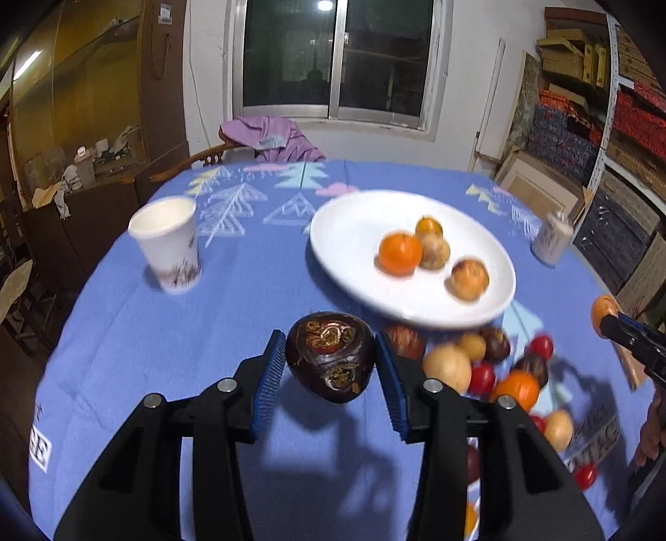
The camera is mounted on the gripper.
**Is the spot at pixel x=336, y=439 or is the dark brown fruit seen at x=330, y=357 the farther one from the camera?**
The spot at pixel x=336, y=439 sits farther back.

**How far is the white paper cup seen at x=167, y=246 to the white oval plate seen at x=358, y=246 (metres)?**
Estimated: 0.215 m.

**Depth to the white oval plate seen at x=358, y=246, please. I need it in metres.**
Somewhere near 0.311 m.

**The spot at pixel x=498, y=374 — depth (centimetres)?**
It's 19.3 cm away.

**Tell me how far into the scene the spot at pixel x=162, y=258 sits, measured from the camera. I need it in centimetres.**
Around 20.7 cm.

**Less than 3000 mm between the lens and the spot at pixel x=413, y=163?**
yes

